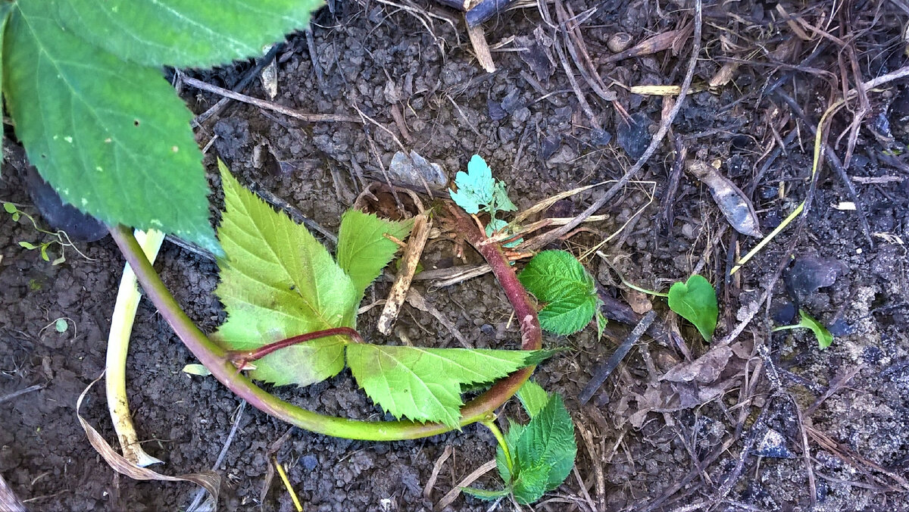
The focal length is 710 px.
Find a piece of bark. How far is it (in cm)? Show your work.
Position in the image: (404, 273)
Edges: (382, 333), (426, 213)
Apparent span = √((426 − 382)² + (333 − 213)²) = 128 px
Physical span ≈ 3.9 cm
Depth = focal length × physical span ÷ apparent span = 710 × 3.9 ÷ 128 = 21.6 cm
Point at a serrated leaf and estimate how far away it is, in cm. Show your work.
Position in the image: (280, 289)
Edges: (220, 162), (320, 380)
Apparent span = √((320 − 220)² + (380 − 162)²) = 240 px
Physical span ≈ 6.8 cm
Depth = focal length × physical span ÷ apparent span = 710 × 6.8 ÷ 240 = 20.1 cm
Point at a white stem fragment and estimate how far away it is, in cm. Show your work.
Position in the image: (121, 351)
Edges: (123, 454), (135, 231)
Apparent span = √((135 − 123)² + (454 − 231)²) = 223 px
Physical span ≈ 6.5 cm
Depth = focal length × physical span ÷ apparent span = 710 × 6.5 ÷ 223 = 20.7 cm
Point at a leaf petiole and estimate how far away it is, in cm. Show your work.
Position in the image: (288, 342)
Edges: (226, 358), (354, 329)
Apparent span = √((354 − 226)² + (358 − 329)²) = 131 px
Physical span ≈ 3.6 cm
Depth = focal length × physical span ÷ apparent span = 710 × 3.6 ÷ 131 = 19.5 cm
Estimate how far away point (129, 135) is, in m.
0.168
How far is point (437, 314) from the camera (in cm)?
21.5
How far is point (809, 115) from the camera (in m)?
0.218
